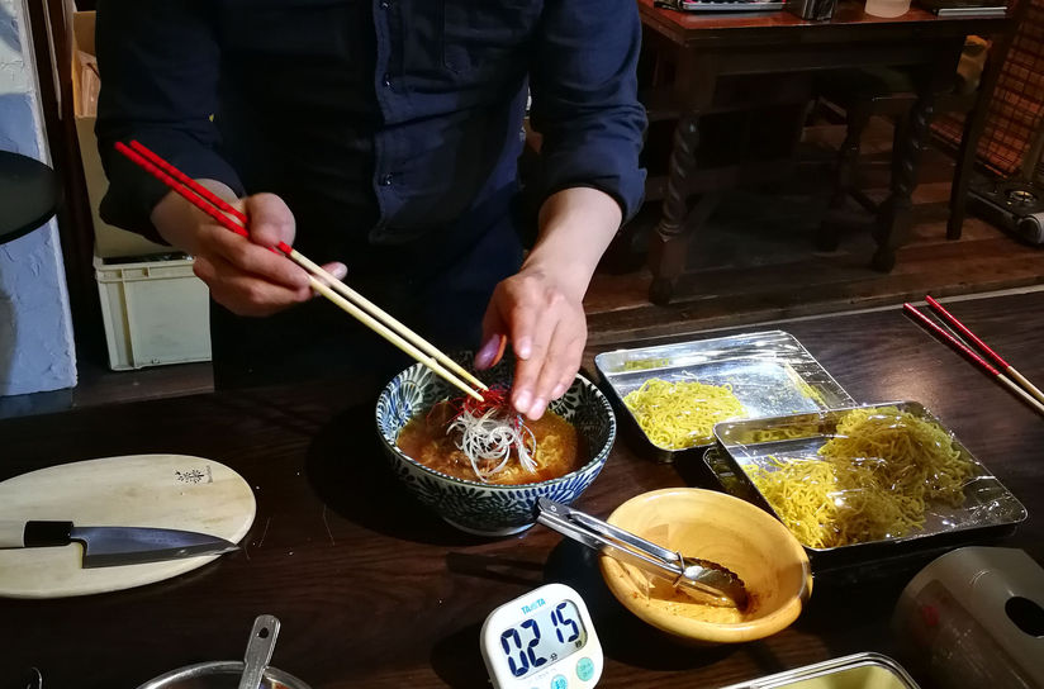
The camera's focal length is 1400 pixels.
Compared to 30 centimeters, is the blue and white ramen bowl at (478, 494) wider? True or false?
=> False
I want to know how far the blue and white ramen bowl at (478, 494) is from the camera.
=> Approx. 102.1 centimeters
